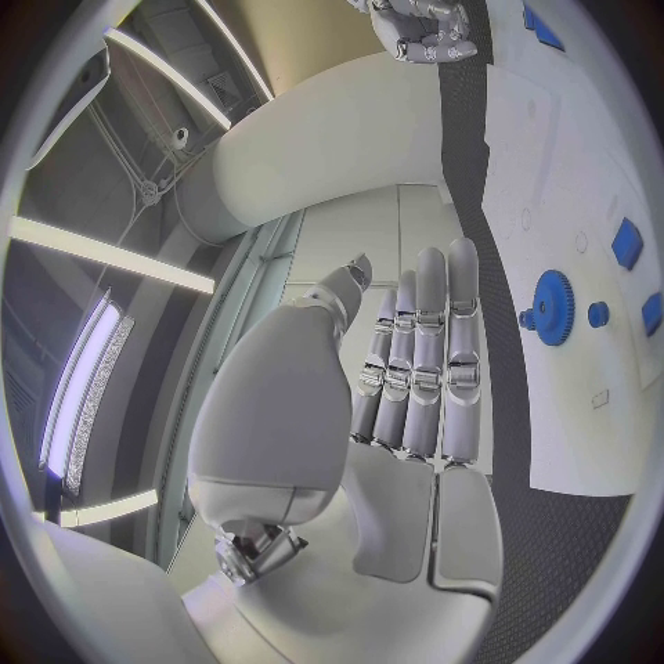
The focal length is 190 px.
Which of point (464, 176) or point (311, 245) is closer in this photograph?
point (464, 176)

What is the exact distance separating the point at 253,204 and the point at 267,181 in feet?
0.747

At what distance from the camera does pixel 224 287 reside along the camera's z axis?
1.750 metres

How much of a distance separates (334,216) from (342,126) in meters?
0.651

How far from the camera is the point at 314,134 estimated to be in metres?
0.849

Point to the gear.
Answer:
(552, 305)

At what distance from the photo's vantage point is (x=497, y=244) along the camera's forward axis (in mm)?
228

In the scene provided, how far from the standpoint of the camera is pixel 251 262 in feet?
6.702

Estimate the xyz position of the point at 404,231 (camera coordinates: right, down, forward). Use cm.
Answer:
(45.8, -54.2, 113.1)

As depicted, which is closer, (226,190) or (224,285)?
(226,190)

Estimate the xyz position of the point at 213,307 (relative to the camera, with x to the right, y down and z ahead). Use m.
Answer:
(-1.170, -0.199, 1.580)

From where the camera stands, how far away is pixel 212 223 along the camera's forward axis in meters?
1.427

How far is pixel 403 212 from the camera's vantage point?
3.901 ft

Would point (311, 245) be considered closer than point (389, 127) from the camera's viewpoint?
No

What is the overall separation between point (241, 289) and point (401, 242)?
1722mm

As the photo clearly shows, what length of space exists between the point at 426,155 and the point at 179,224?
2064mm

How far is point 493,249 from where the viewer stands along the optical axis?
0.806ft

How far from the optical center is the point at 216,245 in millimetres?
1797
